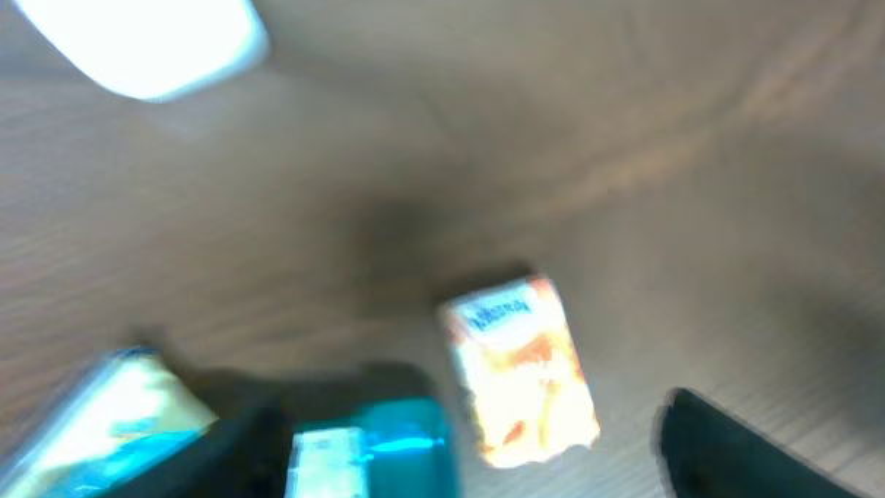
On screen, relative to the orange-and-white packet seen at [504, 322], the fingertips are lower.
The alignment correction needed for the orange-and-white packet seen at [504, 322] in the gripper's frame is 1 inch right and 2 inches down.
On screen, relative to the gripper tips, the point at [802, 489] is lower.
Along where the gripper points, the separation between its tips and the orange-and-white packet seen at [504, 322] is 4 inches.
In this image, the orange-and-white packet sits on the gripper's right.
